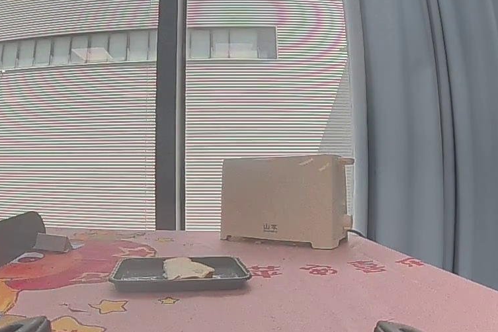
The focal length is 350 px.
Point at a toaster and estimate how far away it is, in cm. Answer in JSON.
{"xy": [291, 200], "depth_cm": 58.9}
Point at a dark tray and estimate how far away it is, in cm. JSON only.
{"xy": [129, 278], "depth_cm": 38.4}
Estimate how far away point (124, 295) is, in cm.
33.7
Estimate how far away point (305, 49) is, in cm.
110.3
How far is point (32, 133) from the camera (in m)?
1.16
